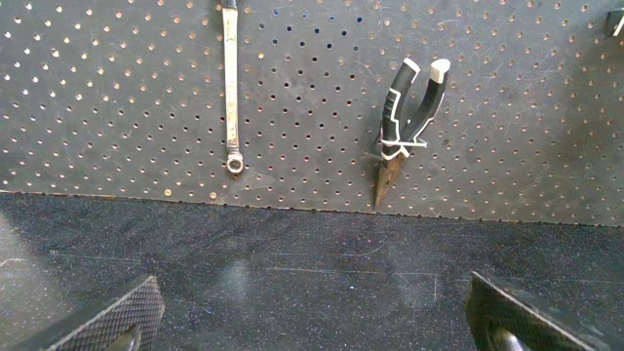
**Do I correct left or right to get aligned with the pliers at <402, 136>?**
Right, no doubt.

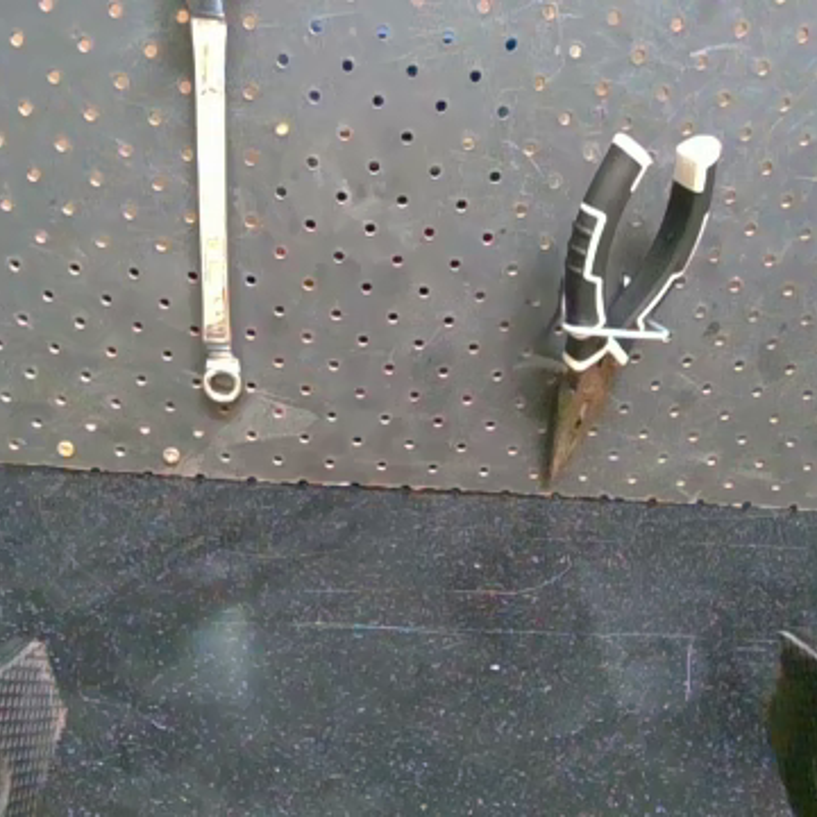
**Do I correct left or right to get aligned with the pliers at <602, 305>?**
Right, no doubt.

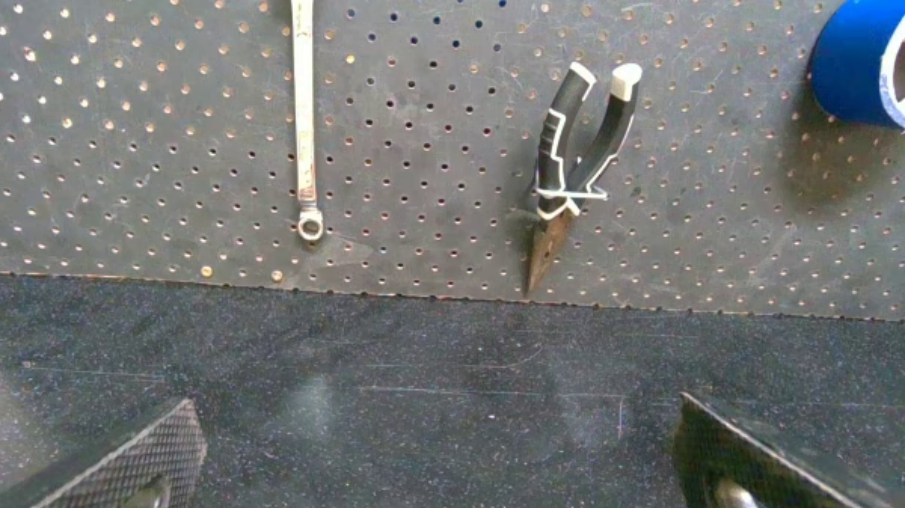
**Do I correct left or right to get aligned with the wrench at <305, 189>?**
Left, no doubt.

